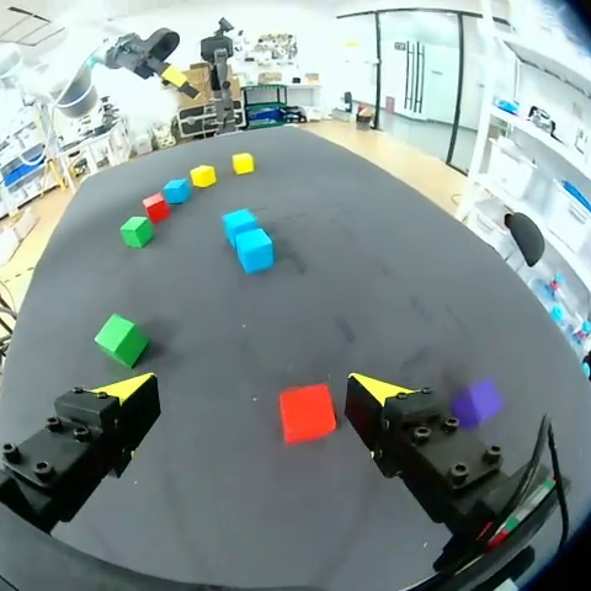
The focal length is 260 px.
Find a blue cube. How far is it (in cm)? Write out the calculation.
Location: (255, 245)
Edges: (250, 230), (260, 272)
Size in pixels = √((260 - 250)² + (272 - 230)²) = 43 px
Physical size ≈ 4.5 cm
Depth = focal length · physical size / size in pixels = 260 · 4.5 / 43 = 27.2 cm
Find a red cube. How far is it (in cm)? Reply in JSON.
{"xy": [307, 406], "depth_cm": 14.2}
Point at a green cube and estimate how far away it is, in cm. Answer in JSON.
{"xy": [121, 339], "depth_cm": 18.5}
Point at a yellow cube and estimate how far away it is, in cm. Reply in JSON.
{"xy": [202, 175], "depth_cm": 40.6}
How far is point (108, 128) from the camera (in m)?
1.61
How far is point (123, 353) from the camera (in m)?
0.19
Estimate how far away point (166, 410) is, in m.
0.17
